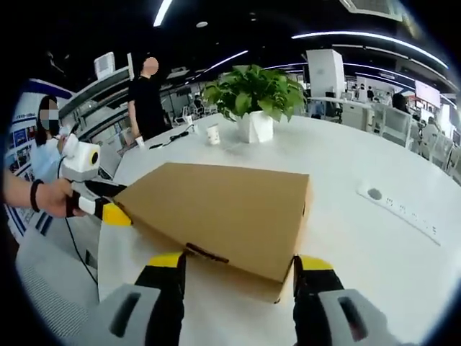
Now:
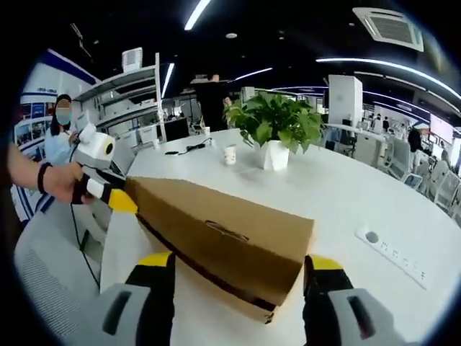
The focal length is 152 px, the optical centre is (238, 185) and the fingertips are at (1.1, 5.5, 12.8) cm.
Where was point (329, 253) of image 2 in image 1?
[331, 213]
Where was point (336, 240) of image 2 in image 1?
[336, 199]
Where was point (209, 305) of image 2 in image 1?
[219, 294]
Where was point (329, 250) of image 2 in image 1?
[330, 210]
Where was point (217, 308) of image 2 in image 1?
[226, 295]
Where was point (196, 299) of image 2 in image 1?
[205, 289]
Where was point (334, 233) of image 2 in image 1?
[333, 192]
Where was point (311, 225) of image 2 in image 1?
[306, 180]
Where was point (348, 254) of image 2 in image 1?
[352, 212]
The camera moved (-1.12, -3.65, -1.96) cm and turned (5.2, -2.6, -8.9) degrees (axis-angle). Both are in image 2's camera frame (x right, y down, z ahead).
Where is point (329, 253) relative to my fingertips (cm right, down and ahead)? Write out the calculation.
In image 1: (331, 213)
Lens distortion: too large to triangulate
Estimated depth ≈ 24.1 cm
Right of the camera ≈ 18.3 cm
Down from the camera ≈ 13.7 cm
Offset = (right, down, depth) - fingertips = (18.3, 13.7, 24.1) - (1.1, 5.5, 12.8) = (17.2, 8.2, 11.3) cm
Between the fingers? no
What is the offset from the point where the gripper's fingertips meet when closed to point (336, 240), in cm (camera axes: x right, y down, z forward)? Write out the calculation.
In image 1: (336, 199)
Lens distortion: too large to triangulate
Estimated depth ≈ 26.6 cm
Right of the camera ≈ 21.4 cm
Down from the camera ≈ 12.1 cm
Offset = (right, down, depth) - fingertips = (21.4, 12.1, 26.6) - (1.1, 5.5, 12.8) = (20.3, 6.6, 13.8) cm
Between the fingers? no
